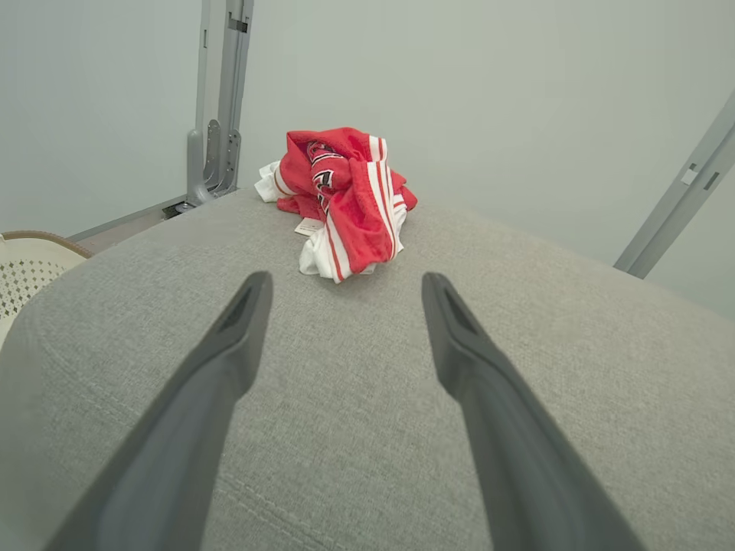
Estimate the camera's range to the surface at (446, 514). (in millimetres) 191
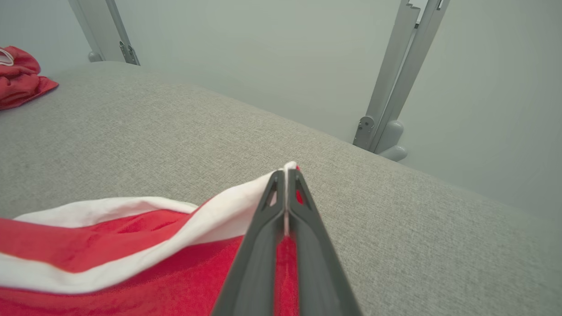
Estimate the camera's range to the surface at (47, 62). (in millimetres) 644
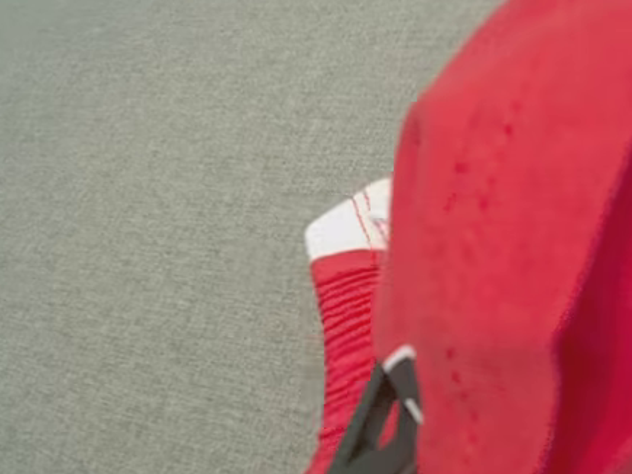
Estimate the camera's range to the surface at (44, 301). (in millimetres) 283
